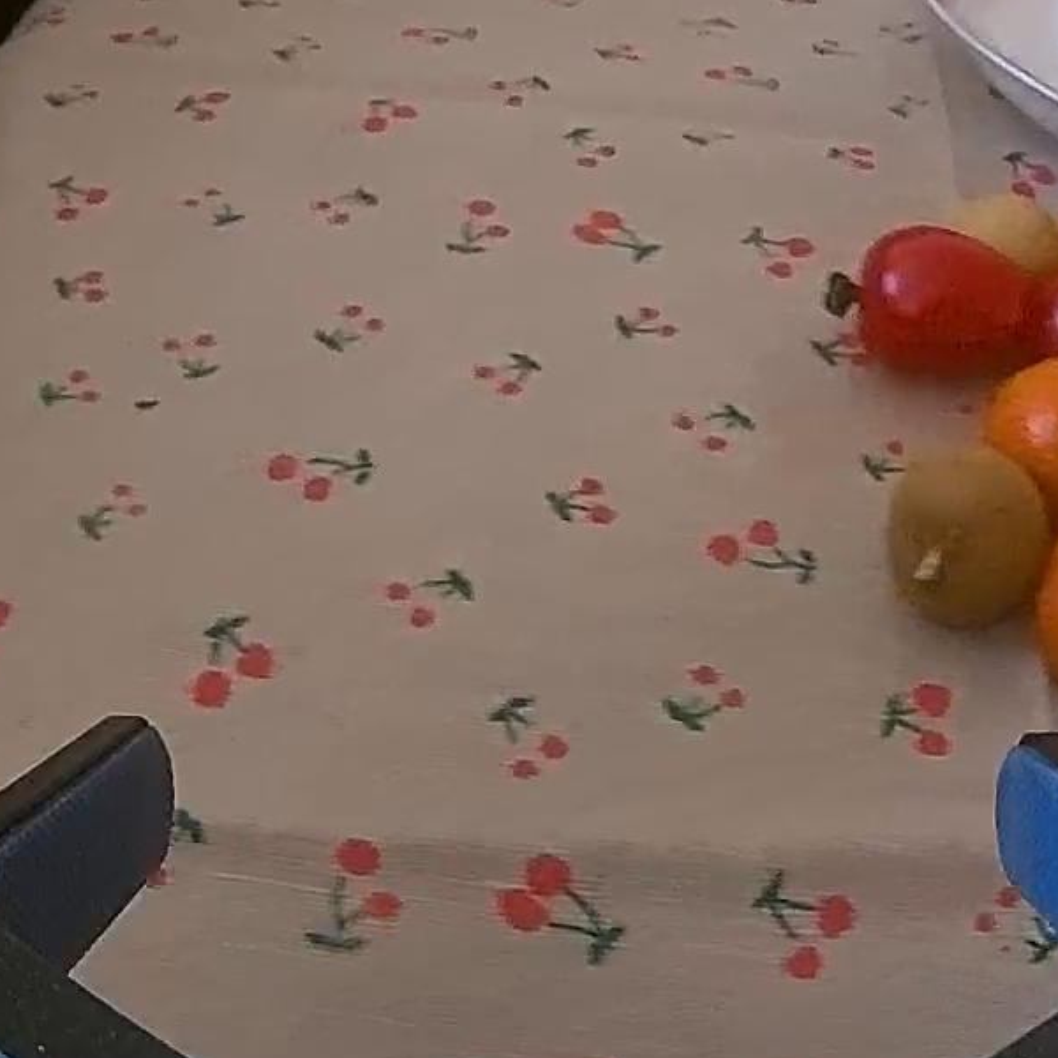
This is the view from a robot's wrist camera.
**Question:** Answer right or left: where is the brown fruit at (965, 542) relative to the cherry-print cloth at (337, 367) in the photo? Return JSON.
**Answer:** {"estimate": "right"}

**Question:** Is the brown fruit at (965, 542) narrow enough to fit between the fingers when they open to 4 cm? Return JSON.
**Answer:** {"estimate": true}

